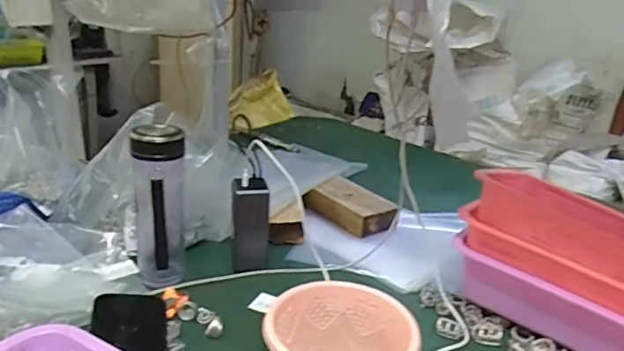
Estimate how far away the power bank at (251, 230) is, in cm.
74.7
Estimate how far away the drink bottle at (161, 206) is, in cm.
66.2
